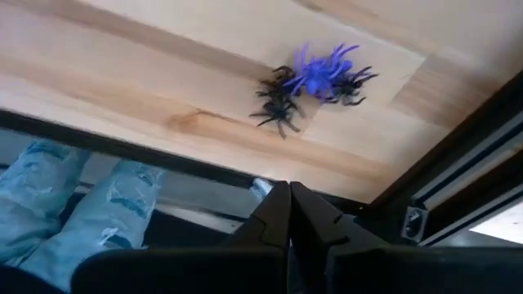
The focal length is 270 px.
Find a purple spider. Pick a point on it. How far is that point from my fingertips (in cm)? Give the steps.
Where the fingertips would meet: at (292, 192), depth ≈ 10.9 cm
Purple spider: at (320, 72), depth ≈ 14.3 cm
Ahead = object depth - fingertip depth = 14.3 - 10.9 = 3.4 cm
Right of the fingertips ≈ 1.9 cm
Down from the fingertips ≈ -5.9 cm
Distance = sqrt(ahead^2 + right^2 + down^2) = sqrt(3.4^2 + 1.9^2 + (-5.9)^2) = 7.1 cm
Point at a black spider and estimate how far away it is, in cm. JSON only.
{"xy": [347, 86], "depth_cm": 15.0}
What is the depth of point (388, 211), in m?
0.21
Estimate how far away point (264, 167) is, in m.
0.21
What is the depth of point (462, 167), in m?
0.17
